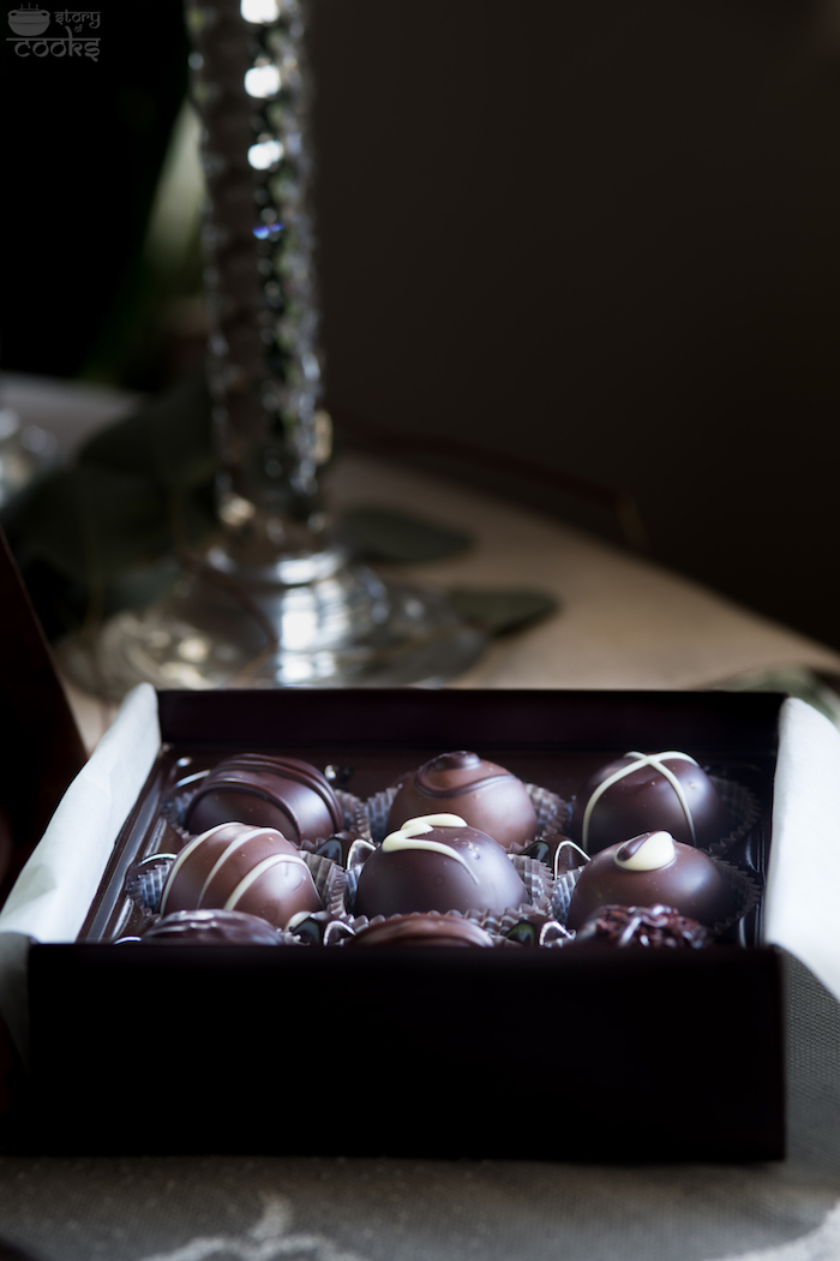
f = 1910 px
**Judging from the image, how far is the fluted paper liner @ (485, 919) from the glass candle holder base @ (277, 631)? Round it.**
19 cm.

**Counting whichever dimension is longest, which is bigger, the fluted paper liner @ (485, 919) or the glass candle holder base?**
The glass candle holder base.

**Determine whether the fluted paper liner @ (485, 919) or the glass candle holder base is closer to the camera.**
The fluted paper liner.

